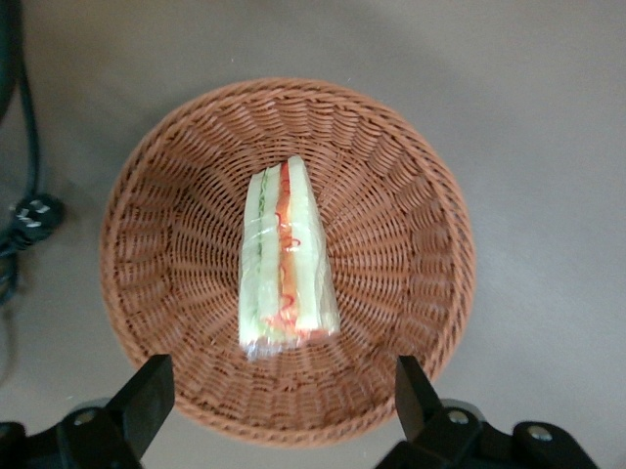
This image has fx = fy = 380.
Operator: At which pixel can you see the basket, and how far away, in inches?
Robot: (157, 195), 12 inches
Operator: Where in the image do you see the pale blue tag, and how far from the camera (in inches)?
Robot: pale blue tag not found
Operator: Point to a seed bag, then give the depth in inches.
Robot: not in view
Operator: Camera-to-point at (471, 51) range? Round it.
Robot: 12 inches
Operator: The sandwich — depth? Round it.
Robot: 9 inches
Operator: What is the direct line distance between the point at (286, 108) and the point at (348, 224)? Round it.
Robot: 4 inches
